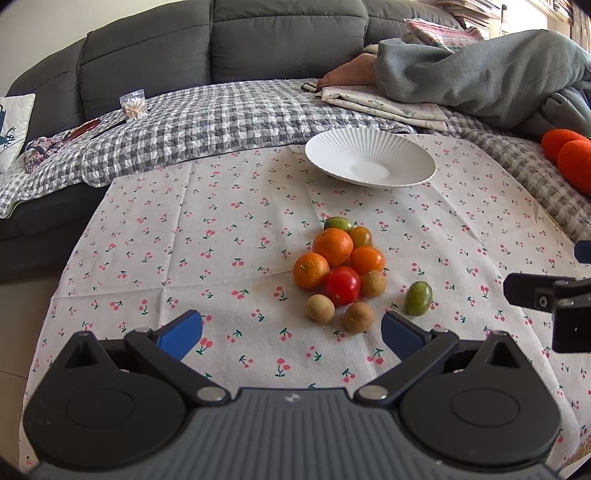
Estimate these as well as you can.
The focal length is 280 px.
Compute the depth of the spot at (318,251) in camera coordinates. Roughly is fine. ~11 inches
Please tell me whether the spot at (190,331) or the spot at (408,190) is farther from the camera. the spot at (408,190)
Range to the spot at (440,242)? Roughly is fine. ~13 inches
For this image, determine the depth of the spot at (209,161). Roughly is fine. ~20 inches
